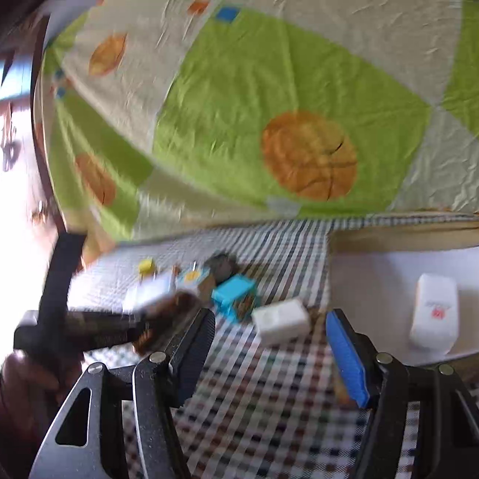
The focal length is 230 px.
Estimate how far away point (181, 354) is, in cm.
7.6
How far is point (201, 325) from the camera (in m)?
0.099
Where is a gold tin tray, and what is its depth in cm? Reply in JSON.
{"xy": [458, 235], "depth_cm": 23.9}
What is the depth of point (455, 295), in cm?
15.0
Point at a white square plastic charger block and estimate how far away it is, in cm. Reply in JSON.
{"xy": [282, 321], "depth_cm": 19.2}
